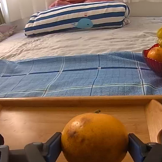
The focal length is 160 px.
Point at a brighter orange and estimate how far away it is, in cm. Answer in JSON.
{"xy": [95, 138], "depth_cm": 11.1}
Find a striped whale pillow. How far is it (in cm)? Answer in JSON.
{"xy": [75, 18], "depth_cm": 87.2}
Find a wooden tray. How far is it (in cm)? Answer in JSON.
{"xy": [75, 98], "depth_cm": 28.5}
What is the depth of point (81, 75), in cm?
40.6
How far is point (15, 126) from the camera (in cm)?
26.0
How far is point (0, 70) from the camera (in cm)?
47.9
